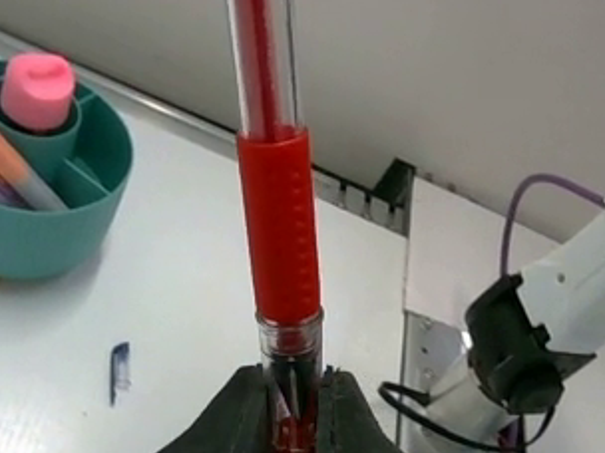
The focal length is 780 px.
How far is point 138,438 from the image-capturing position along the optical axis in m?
0.536

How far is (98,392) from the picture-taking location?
54.7cm

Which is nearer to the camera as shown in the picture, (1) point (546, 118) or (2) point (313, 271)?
(2) point (313, 271)

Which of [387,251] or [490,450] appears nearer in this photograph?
[490,450]

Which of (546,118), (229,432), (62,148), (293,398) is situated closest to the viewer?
(229,432)

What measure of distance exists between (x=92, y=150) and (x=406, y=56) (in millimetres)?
336

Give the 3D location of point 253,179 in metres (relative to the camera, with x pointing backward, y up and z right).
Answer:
(-0.111, 0.006, -0.007)

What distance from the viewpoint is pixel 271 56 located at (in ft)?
0.342

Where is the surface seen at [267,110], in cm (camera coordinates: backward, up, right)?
(-10.7, 1.5, -0.5)

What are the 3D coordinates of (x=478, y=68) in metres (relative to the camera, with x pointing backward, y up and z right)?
(-0.782, 0.156, 0.175)

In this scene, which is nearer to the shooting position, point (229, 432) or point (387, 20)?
point (229, 432)

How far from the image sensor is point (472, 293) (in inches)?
30.74

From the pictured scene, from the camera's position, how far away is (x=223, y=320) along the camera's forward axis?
2.085 feet

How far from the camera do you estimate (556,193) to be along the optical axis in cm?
87.2

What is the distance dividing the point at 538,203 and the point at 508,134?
0.338 feet

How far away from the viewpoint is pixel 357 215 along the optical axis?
0.822 metres

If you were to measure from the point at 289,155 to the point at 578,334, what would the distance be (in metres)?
0.450

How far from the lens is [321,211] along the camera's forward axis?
0.776m

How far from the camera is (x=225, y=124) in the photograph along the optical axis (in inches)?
34.06

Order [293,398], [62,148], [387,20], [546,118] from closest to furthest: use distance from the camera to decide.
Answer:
1. [293,398]
2. [62,148]
3. [387,20]
4. [546,118]

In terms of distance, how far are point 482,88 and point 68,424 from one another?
514 millimetres

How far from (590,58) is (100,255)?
0.493 m

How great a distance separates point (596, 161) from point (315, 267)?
78.8 centimetres
